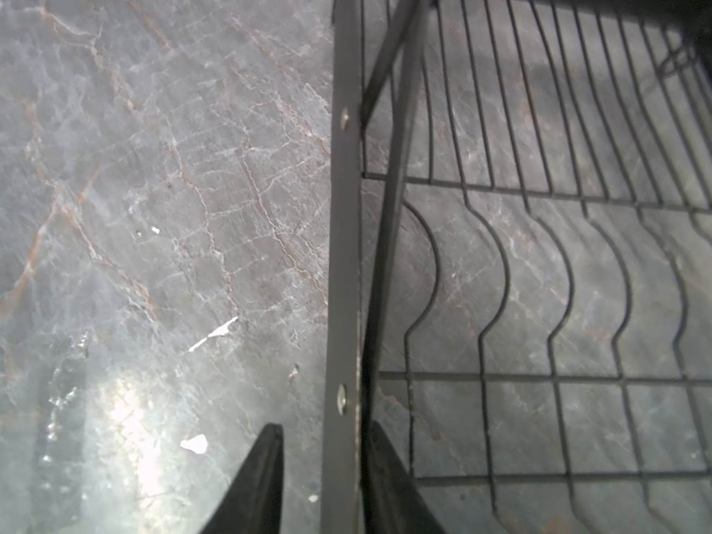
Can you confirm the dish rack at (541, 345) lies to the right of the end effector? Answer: yes
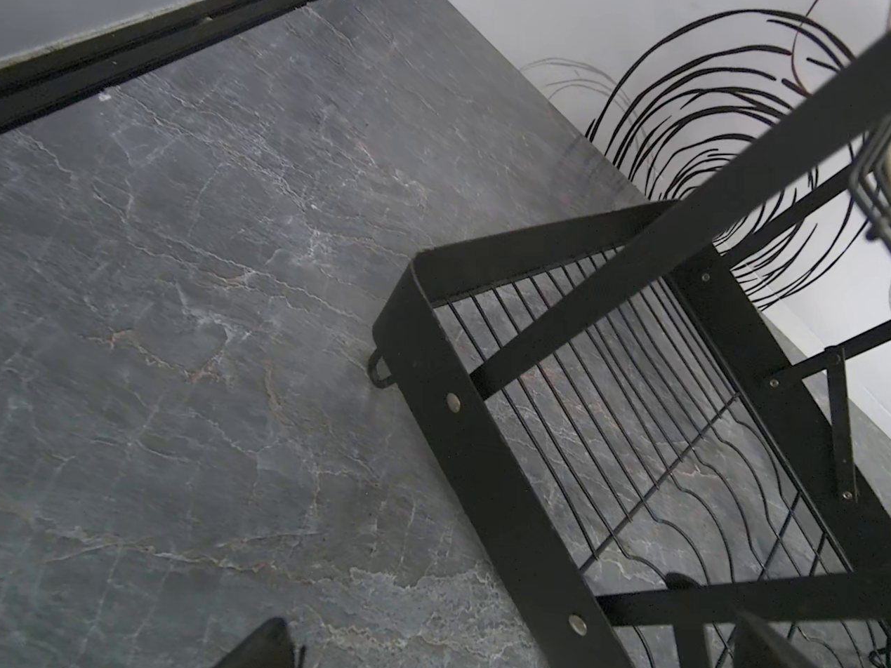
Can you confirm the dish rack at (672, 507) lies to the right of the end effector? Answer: yes
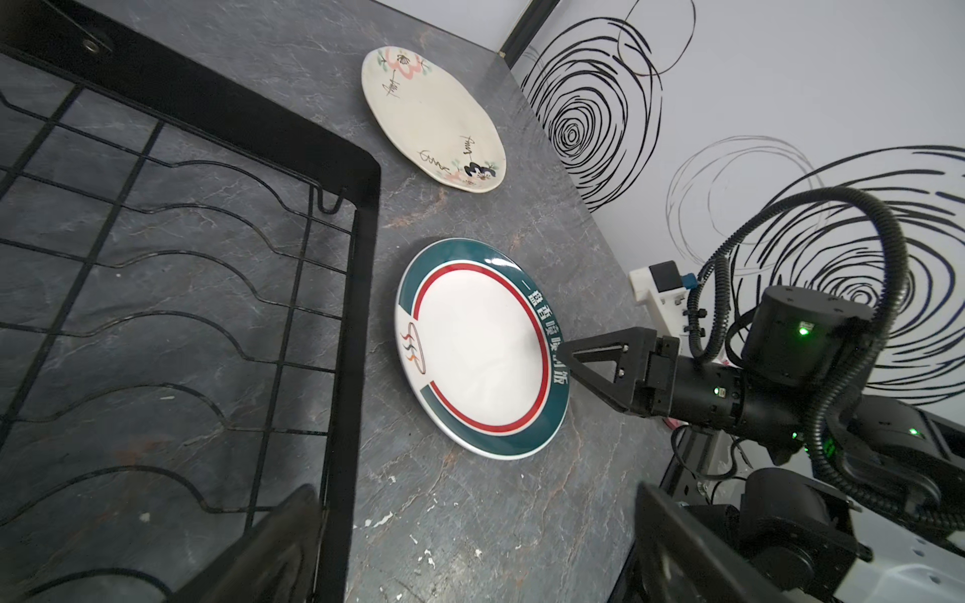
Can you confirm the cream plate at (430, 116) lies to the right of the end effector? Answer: no
